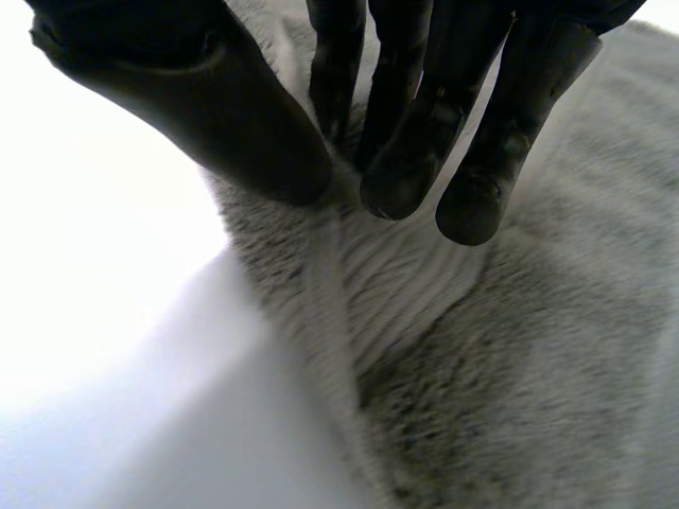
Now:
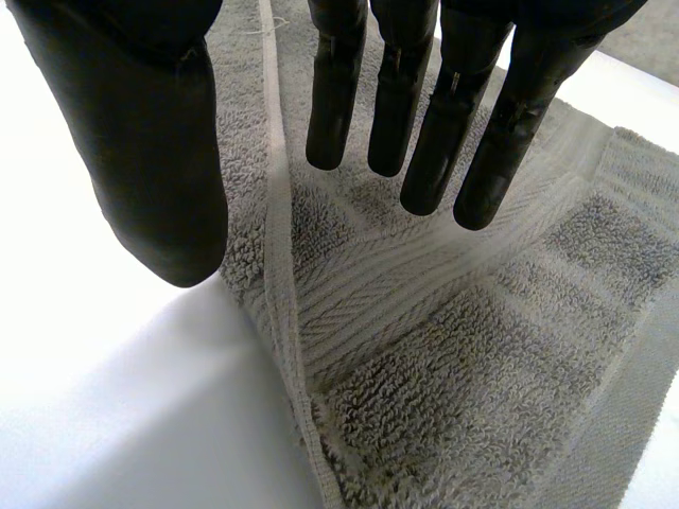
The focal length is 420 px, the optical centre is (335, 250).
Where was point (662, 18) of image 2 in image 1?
out of view
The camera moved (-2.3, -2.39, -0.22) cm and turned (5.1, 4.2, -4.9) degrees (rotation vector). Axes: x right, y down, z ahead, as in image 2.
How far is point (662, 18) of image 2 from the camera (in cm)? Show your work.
Match in image 1: out of view, so can't triangulate
Depth ≈ 57.8 cm
